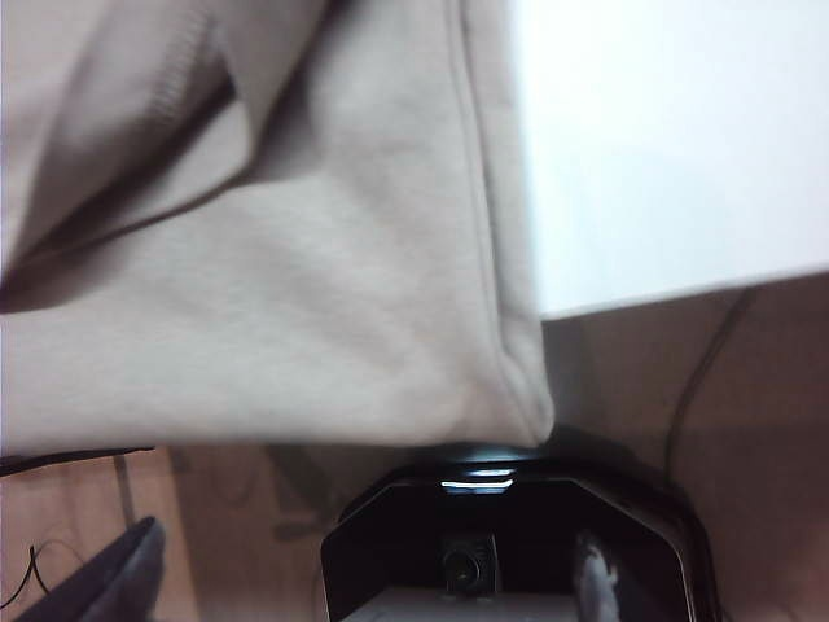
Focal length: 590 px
[INFO] the fabric at pixel [266, 227] vertical offset from gripper line, tool frame: 23 millimeters up
[INFO] the fabric at pixel [266, 227] left-right relation to gripper: left
[INFO] jaw tips to the fabric at pixel [266, 227] forward along the gripper's axis: 72 millimeters
